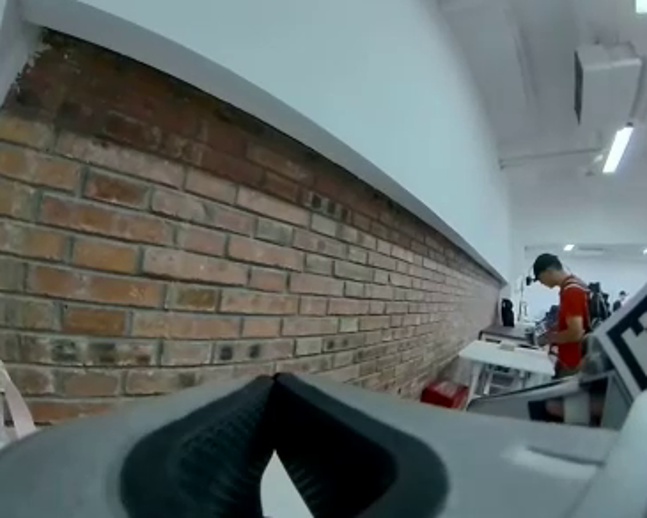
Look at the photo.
Operator: Estimate how far from the lens the surface at column 392, row 424 is. Use millimeters. Tell me briefly.
Robot: About 71 millimetres from the camera.
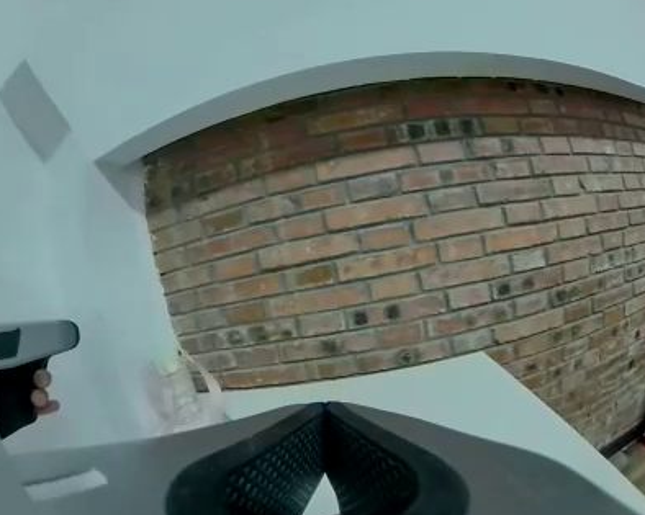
Operator: Estimate how far from the lens the surface at column 392, row 363 is. Use millimeters. Tell me briefly.
Robot: About 559 millimetres from the camera.
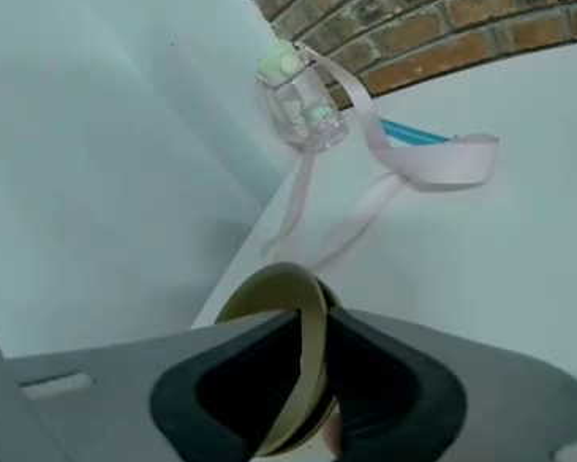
Operator: Estimate how far from the lens the surface at column 456, row 105 is. Use millimeters. Tell me briefly.
Robot: About 238 millimetres from the camera.
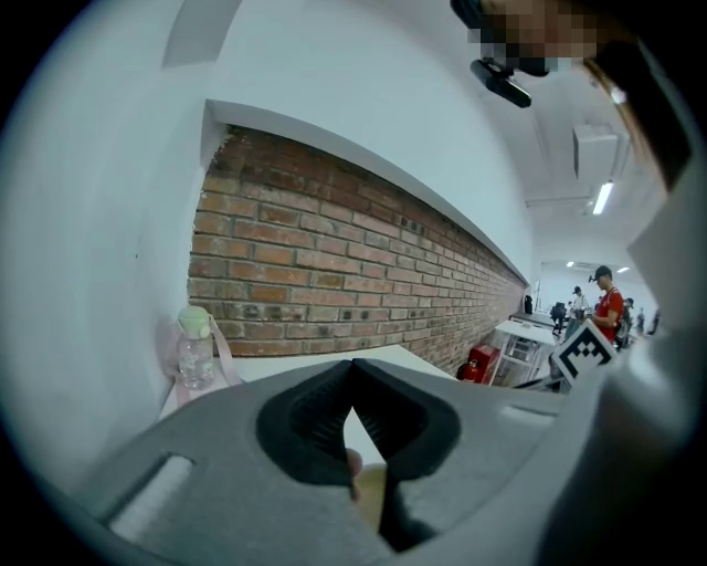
Operator: Estimate how far from the lens the surface at column 391, row 206 is. Use millimeters. Tell me briefly.
Robot: About 649 millimetres from the camera.
